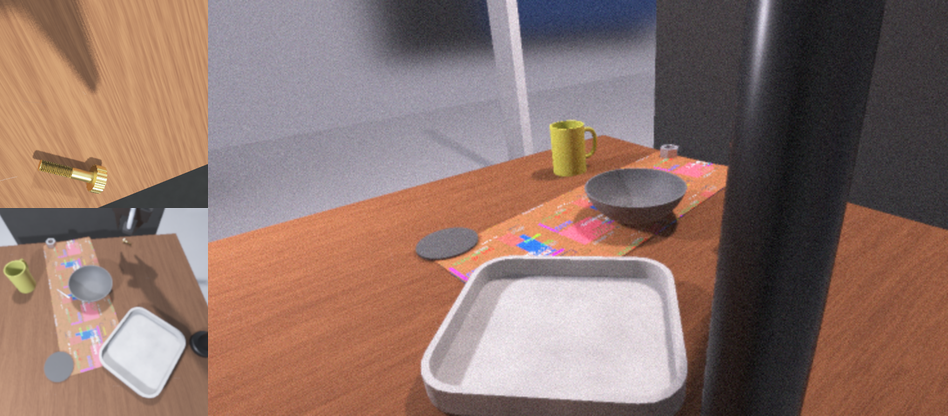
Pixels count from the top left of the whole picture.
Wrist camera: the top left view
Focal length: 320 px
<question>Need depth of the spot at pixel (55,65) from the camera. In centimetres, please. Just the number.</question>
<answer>18.8</answer>
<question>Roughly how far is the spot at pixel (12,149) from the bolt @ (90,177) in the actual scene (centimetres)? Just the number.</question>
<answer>5.6</answer>
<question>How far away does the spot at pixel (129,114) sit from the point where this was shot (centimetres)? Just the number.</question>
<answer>21.2</answer>
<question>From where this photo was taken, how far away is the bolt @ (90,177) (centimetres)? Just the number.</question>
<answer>21.6</answer>
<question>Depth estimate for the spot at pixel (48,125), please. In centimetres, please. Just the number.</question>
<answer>20.6</answer>
